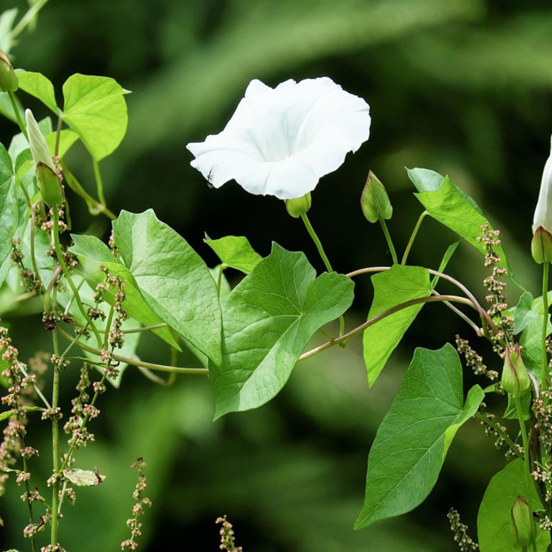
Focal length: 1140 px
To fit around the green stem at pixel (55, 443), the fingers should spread 2 millimeters.
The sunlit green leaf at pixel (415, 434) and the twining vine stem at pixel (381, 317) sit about 39 millimeters from each other.
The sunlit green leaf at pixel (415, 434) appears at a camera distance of 351 millimeters.
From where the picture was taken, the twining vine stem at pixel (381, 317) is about 361 millimeters away.
